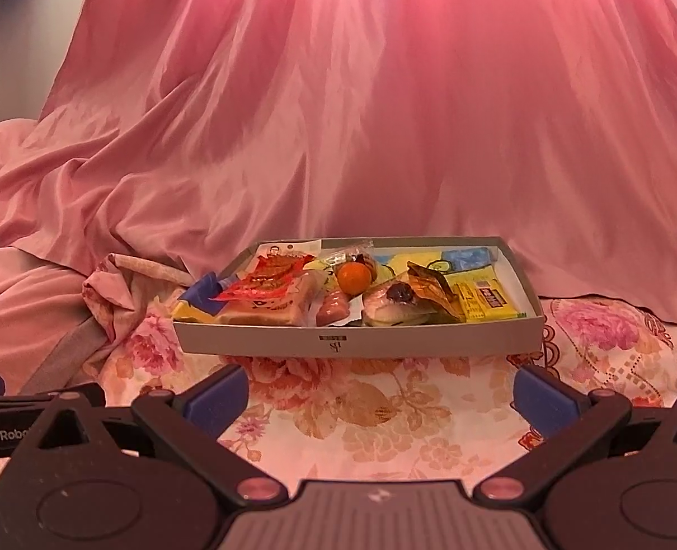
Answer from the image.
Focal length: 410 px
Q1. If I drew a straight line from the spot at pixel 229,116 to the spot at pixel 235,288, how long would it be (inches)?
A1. The real-world distance between the spot at pixel 229,116 and the spot at pixel 235,288 is approximately 16.1 inches.

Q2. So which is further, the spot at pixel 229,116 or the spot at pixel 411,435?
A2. Out of the spot at pixel 229,116 and the spot at pixel 411,435, the one further from the camera is the spot at pixel 229,116.

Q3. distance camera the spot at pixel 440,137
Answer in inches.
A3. The spot at pixel 440,137 has a depth from the camera of 24.0 inches.

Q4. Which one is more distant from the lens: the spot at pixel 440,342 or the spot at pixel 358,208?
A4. Looking at the spot at pixel 440,342 and the spot at pixel 358,208, the one further back is the spot at pixel 358,208.

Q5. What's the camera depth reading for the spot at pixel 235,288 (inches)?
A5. Along the camera's viewing axis, the spot at pixel 235,288 is 16.9 inches out.

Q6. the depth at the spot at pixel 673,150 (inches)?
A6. Relative to the camera, the spot at pixel 673,150 sits at a depth of 17.6 inches.

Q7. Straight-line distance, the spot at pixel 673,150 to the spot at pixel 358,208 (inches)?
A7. A string stretched from the spot at pixel 673,150 to the spot at pixel 358,208 would measure 19.6 inches.

